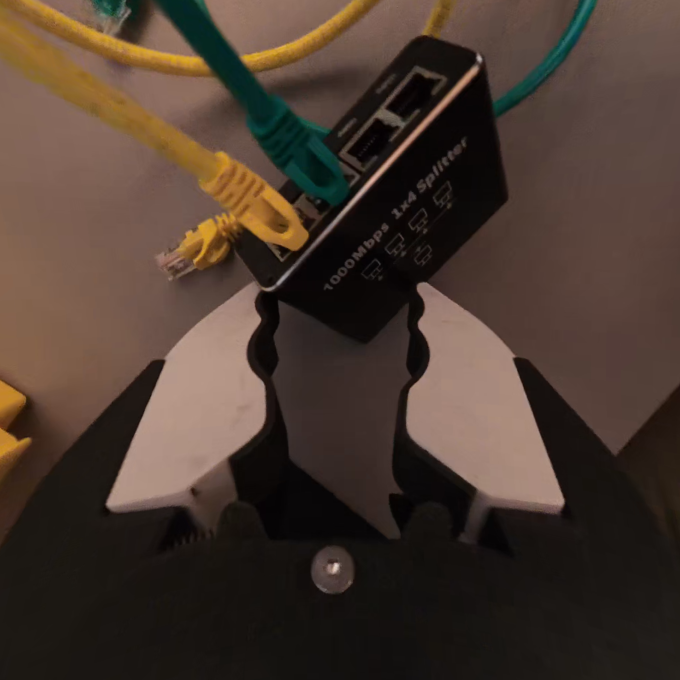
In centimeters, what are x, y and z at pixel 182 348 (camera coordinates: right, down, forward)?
(-4.0, 0.1, 9.6)

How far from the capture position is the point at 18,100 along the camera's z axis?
0.140 meters

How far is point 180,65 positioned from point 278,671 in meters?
0.169

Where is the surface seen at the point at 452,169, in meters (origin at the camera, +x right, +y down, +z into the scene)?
(0.033, -0.051, 0.104)

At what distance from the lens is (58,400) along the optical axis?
171 mm

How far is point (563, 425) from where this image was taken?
7.6cm

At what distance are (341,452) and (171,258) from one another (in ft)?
0.384

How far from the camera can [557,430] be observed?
0.075 m

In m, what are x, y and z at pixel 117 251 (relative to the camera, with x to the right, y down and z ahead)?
(-0.094, -0.039, 0.157)

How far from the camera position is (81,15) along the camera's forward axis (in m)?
0.134

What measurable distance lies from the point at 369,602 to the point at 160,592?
0.027m

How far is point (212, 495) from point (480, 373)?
6.2 centimetres

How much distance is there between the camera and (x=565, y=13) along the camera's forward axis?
142 mm

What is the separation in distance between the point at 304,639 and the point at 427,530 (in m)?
0.023

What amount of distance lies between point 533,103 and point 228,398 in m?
0.171

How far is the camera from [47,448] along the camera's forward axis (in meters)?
0.176

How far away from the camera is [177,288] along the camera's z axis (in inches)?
6.37

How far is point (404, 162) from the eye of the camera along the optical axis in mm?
93
